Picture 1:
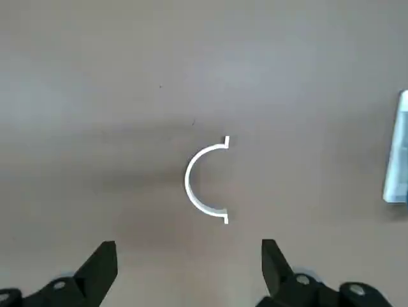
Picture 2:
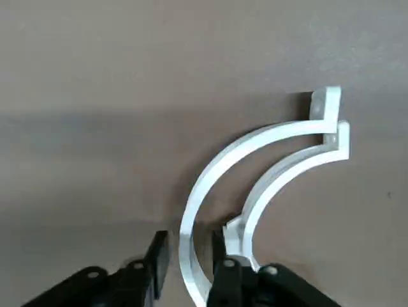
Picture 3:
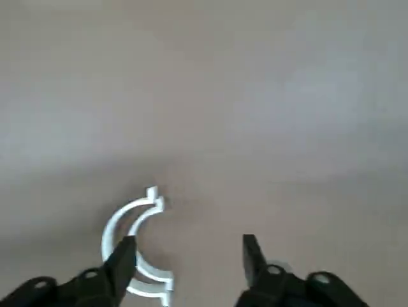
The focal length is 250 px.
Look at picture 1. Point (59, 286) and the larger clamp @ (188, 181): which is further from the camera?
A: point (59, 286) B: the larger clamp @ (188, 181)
B
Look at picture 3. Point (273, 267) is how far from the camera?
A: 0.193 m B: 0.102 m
B
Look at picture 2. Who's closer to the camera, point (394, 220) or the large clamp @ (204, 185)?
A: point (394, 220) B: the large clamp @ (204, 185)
B
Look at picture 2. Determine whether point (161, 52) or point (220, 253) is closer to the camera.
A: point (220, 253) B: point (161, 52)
A
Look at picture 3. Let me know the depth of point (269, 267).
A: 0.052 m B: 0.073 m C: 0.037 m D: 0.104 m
D
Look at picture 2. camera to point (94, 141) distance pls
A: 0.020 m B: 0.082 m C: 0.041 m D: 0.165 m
D
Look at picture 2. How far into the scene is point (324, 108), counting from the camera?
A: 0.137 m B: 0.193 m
A
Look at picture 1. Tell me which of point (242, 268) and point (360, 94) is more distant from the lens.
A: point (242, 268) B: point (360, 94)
A
